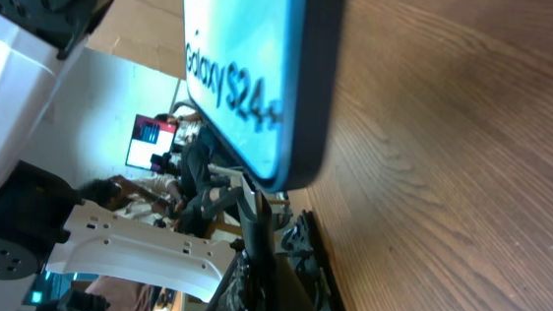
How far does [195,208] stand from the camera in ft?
6.147

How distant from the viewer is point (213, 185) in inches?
73.32

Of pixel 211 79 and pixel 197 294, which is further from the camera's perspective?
pixel 197 294

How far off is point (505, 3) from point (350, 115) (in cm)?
26.3

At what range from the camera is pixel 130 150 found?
2731mm

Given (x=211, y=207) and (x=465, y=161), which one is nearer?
(x=465, y=161)

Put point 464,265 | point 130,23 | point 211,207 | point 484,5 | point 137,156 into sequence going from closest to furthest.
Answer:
1. point 464,265
2. point 484,5
3. point 130,23
4. point 211,207
5. point 137,156

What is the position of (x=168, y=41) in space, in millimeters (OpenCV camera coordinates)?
(-261, -275, 760)

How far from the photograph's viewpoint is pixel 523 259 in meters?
0.258

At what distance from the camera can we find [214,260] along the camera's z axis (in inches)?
15.04

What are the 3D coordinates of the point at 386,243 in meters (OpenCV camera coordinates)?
(0.136, 0.109, 0.399)

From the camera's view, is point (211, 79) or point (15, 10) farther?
point (15, 10)

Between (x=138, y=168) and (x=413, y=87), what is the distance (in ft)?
8.949

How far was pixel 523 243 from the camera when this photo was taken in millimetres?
261

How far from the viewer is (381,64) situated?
50.8cm

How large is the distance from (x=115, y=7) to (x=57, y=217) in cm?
57.9

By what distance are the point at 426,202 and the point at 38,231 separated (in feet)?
1.303

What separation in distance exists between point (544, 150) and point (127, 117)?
3.667 meters

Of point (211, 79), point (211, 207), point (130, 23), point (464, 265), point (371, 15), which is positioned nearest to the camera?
point (211, 79)

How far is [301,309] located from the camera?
6.1 centimetres

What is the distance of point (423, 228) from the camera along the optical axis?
35.4cm

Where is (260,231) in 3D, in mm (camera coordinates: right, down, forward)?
(-4, 20, 86)

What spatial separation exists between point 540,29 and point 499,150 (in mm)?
116
